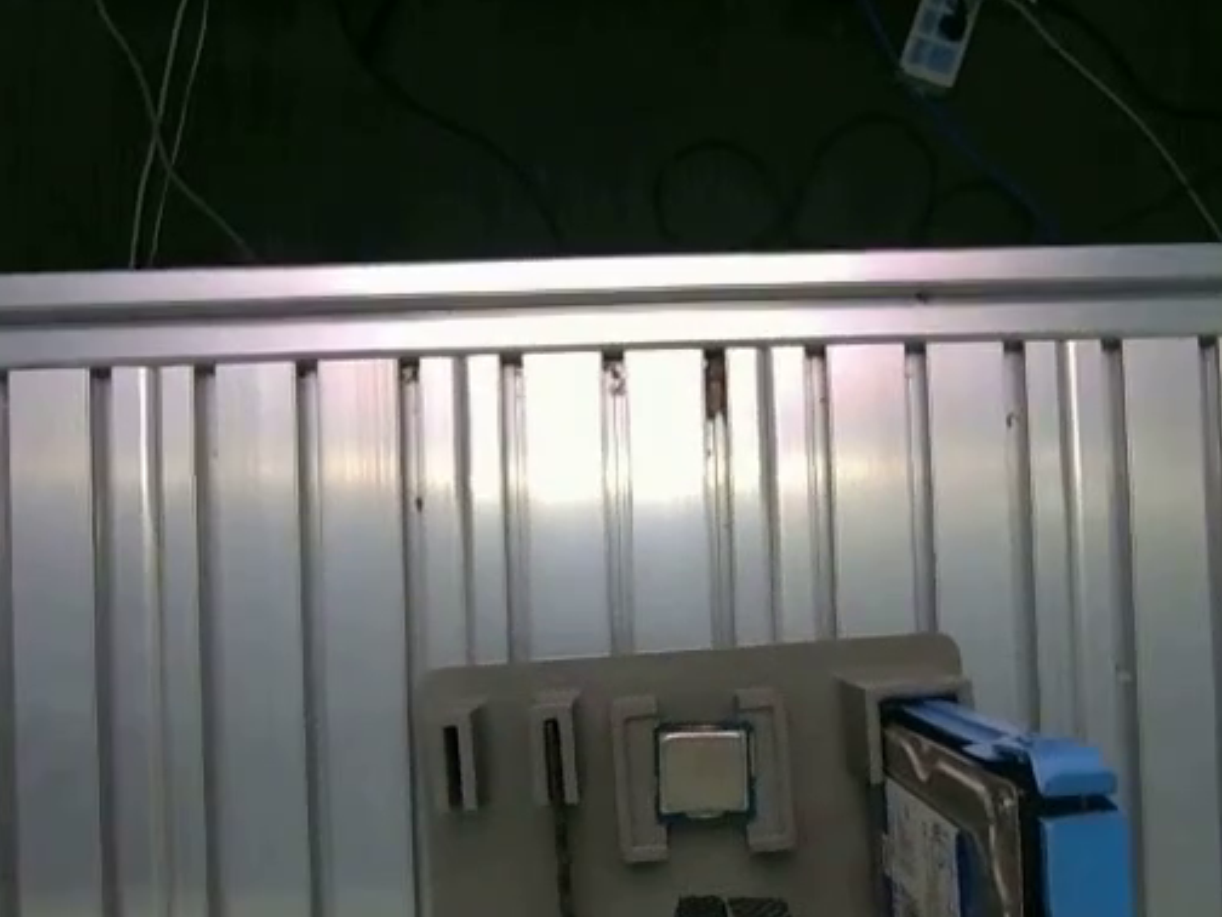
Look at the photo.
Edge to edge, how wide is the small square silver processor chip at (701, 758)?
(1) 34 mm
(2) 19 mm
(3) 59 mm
1
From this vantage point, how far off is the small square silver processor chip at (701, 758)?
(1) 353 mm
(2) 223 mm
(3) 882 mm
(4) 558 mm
1
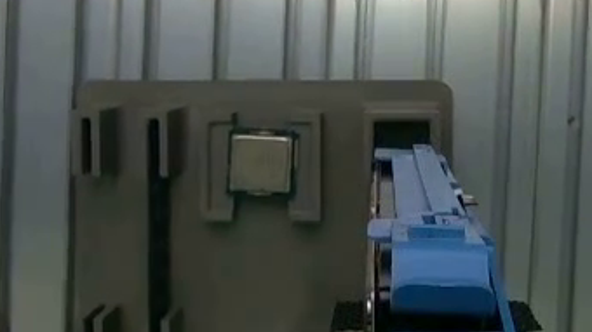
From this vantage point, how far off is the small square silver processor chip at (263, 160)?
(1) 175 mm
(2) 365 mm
2
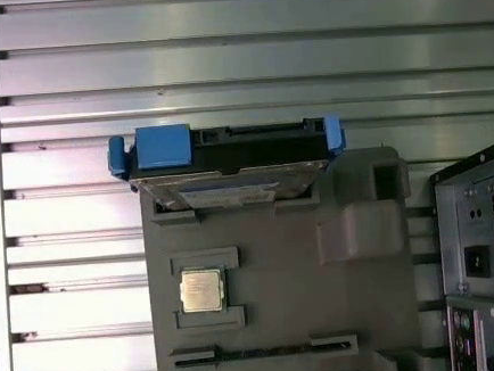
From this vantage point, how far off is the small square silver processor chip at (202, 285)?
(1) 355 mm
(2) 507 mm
1
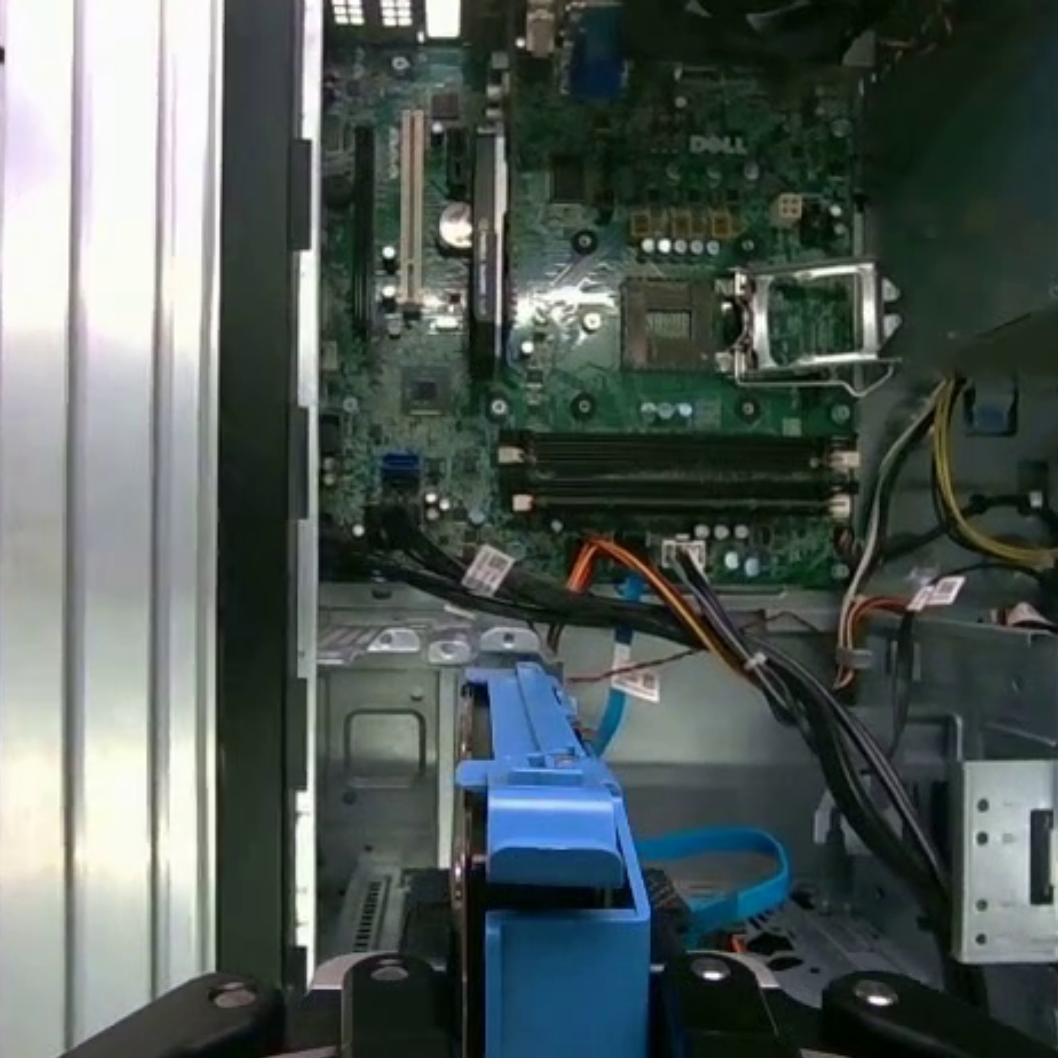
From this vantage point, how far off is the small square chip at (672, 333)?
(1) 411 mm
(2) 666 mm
1
